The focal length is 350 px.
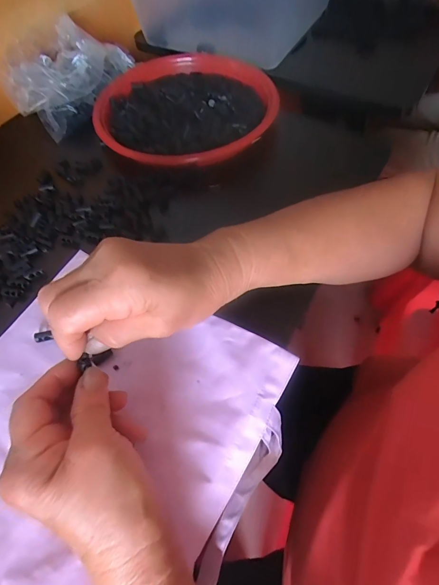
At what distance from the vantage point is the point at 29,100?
1.489 feet

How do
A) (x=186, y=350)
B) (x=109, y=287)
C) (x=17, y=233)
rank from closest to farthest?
(x=109, y=287) < (x=186, y=350) < (x=17, y=233)

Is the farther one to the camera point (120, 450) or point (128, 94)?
point (128, 94)

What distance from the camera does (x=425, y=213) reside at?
296 millimetres

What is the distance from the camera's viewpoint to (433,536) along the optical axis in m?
0.182

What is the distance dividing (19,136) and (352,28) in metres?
0.533

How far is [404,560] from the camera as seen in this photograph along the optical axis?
0.188m

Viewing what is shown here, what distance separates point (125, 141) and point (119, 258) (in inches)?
12.16

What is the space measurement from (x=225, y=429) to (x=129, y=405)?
3.14 inches

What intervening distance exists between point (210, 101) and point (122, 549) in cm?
46.8

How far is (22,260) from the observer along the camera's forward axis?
363 mm

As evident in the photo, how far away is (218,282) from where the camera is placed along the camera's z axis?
0.234 metres

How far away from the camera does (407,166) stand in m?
0.777

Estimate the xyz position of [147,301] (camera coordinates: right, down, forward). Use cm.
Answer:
(-4.1, 0.5, 19.9)

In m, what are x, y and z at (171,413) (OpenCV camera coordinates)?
(-0.038, 0.097, 0.281)

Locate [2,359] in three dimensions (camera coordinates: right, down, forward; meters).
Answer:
(-0.192, 0.059, 0.311)

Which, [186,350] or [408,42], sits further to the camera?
[408,42]

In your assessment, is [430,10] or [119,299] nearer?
[119,299]

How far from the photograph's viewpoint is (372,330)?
1.111m

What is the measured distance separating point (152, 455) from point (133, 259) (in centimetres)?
15.3

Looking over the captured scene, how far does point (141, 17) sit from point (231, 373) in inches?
23.30

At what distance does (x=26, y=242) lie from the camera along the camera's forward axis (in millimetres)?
374

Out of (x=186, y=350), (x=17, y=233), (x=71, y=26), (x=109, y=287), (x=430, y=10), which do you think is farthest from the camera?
(x=430, y=10)
